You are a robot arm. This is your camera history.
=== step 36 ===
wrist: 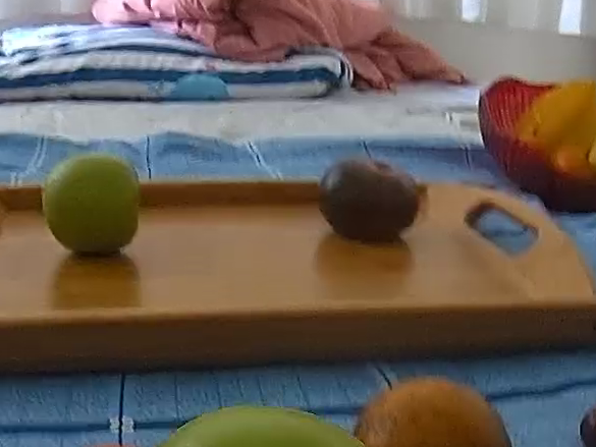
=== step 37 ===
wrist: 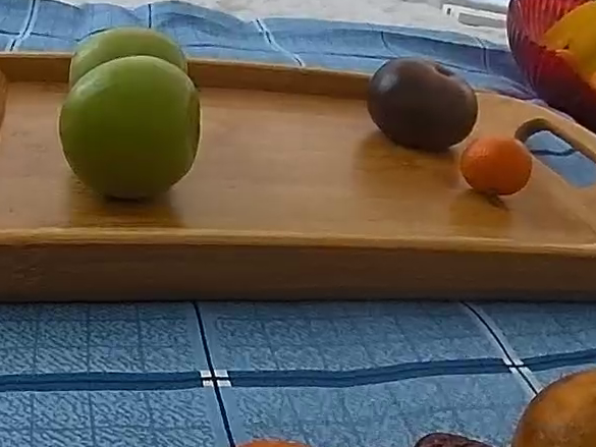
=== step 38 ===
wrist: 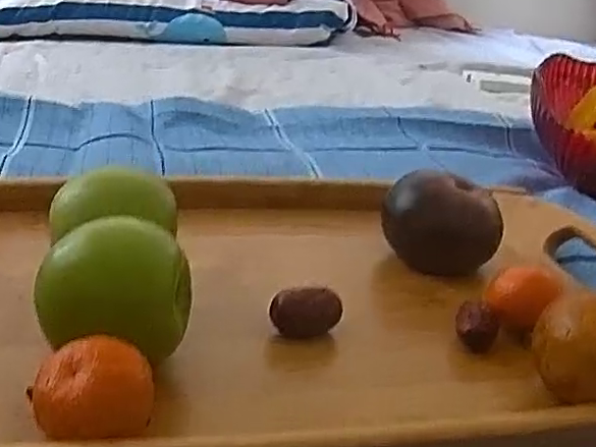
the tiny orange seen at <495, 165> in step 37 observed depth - 35.2cm
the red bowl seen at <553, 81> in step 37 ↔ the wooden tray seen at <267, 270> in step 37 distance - 42.3cm
